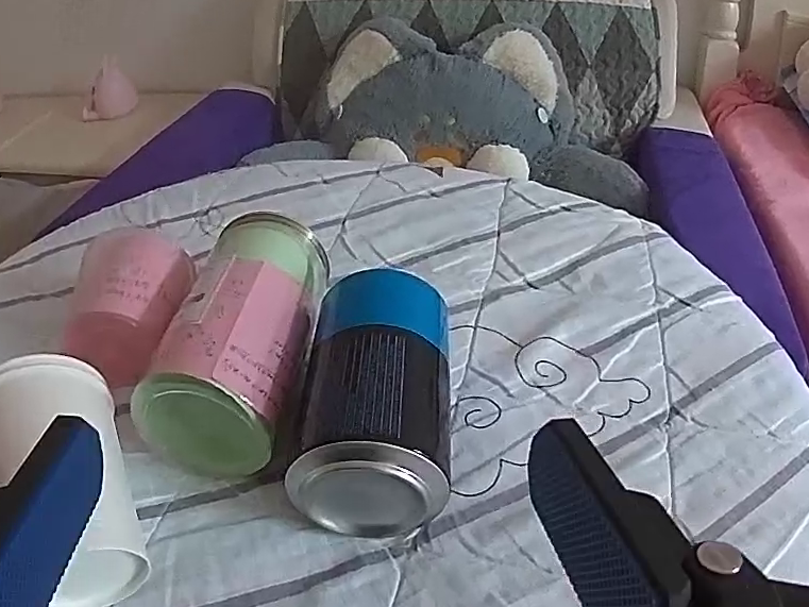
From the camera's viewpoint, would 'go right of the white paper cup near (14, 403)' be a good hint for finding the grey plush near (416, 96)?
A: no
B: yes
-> B
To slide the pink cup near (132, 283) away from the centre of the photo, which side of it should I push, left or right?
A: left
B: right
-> B
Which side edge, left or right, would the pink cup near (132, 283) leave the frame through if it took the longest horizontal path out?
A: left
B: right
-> B
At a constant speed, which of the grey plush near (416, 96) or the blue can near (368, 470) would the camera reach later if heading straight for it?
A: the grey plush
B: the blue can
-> A
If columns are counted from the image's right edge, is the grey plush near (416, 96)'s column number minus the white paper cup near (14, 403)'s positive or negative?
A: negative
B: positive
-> A
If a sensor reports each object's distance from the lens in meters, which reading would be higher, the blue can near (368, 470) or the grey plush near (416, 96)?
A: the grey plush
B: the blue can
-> A
